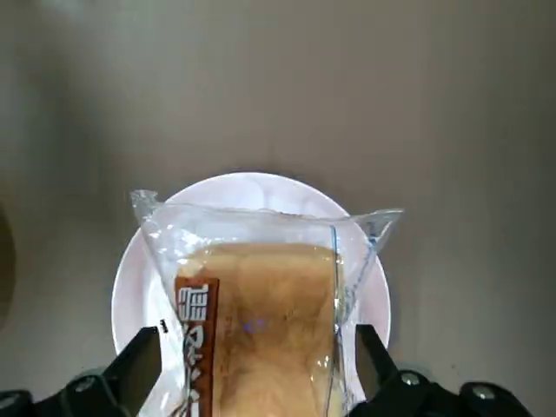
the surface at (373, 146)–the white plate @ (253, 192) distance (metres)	0.093
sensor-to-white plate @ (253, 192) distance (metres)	0.236
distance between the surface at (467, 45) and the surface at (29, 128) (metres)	0.335
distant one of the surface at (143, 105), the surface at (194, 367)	surface at (143, 105)
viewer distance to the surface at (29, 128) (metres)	0.257
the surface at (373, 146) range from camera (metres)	0.243
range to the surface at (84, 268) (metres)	0.248
